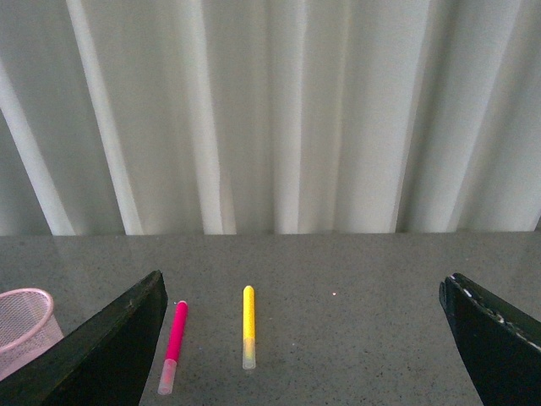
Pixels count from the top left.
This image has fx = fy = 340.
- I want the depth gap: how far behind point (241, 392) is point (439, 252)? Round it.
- 23 cm
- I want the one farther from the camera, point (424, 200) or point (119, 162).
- point (424, 200)
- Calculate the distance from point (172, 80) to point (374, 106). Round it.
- 34 cm
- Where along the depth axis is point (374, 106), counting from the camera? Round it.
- 56 cm
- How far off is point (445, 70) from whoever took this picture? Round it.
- 55 cm
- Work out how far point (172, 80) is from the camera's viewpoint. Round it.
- 56 cm
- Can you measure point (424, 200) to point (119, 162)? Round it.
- 58 cm
